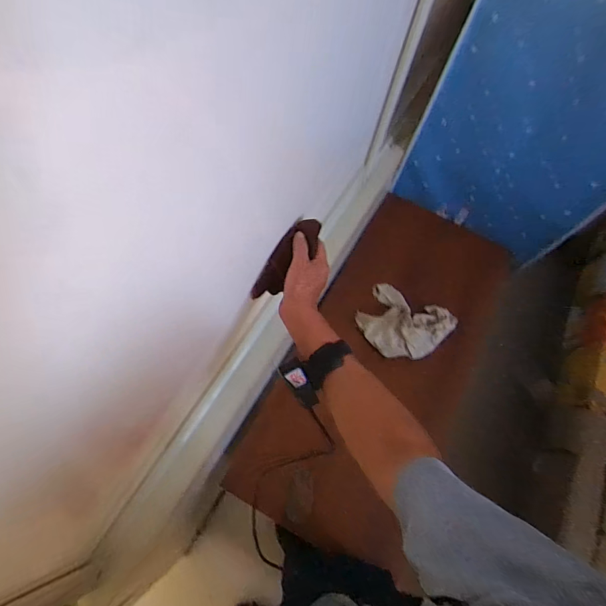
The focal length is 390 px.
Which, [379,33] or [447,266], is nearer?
[379,33]

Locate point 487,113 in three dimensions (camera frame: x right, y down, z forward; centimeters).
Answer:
(39.0, -40.2, 82.1)

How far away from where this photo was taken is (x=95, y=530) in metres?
0.56

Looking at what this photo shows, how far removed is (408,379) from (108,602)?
0.68 m

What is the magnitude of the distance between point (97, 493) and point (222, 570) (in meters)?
0.92

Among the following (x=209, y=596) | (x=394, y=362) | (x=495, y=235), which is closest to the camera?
(x=394, y=362)

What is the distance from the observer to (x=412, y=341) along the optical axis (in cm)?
90.2

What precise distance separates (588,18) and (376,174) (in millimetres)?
454

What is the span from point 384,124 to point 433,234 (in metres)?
0.51

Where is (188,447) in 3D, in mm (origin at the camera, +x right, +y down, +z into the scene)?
(-200, 253, 680)

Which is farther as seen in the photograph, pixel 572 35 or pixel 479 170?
pixel 479 170

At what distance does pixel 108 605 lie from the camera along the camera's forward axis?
0.57 m

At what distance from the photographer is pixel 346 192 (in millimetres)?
873

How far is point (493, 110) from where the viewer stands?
0.81 metres

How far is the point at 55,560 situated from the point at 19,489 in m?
0.10

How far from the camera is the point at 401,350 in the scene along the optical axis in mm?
898

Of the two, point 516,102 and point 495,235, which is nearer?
point 516,102

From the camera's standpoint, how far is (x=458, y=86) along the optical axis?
81.5cm

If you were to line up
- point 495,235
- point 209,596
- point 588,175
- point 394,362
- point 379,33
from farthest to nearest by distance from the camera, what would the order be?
point 209,596, point 495,235, point 394,362, point 588,175, point 379,33

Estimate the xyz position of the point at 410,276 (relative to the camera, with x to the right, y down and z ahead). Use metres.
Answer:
(0.390, -0.096, 1.409)

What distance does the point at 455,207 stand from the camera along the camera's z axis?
1.06 metres

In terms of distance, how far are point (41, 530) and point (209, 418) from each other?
0.907 ft

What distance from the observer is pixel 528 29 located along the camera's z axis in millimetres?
700
